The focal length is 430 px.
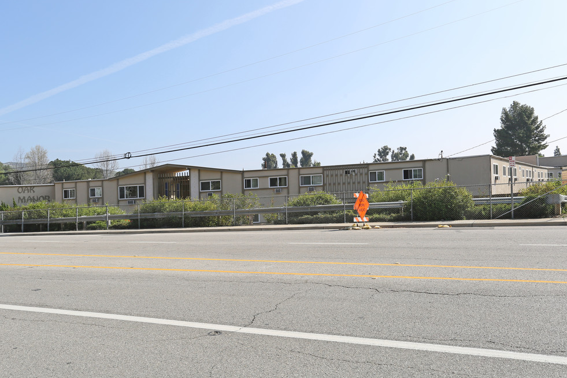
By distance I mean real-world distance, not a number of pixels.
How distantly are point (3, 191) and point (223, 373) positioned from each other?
58.9 meters

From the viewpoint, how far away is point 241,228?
22581 mm

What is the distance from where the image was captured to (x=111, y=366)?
13.8 ft

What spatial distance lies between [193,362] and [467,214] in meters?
18.3

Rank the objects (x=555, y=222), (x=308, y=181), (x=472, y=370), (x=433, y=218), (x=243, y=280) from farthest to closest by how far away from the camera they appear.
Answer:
(x=308, y=181)
(x=433, y=218)
(x=555, y=222)
(x=243, y=280)
(x=472, y=370)

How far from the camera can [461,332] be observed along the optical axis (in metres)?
4.71

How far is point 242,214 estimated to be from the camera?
24.5 meters

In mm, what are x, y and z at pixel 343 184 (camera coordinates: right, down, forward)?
(5638, -402, 39987)

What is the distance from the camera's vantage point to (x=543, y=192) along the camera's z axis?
1976cm

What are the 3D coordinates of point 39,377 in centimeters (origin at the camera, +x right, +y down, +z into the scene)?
(-228, 177, 402)

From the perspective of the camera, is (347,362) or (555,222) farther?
(555,222)

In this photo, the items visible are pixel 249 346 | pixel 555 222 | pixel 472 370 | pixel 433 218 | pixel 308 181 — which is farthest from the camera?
pixel 308 181

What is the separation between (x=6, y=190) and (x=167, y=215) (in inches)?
1459

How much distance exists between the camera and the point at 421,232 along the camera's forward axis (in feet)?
50.9

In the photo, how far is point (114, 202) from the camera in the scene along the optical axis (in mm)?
46467

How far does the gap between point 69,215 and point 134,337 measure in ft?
95.3

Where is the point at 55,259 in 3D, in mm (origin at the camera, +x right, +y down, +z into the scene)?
(-6722, 2086, 12597)

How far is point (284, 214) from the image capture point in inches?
948

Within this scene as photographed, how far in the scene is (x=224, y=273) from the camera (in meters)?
8.92

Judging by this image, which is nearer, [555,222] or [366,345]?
[366,345]

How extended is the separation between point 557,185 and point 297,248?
14.8m

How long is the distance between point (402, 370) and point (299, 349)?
1.07 meters

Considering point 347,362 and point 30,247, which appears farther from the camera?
point 30,247
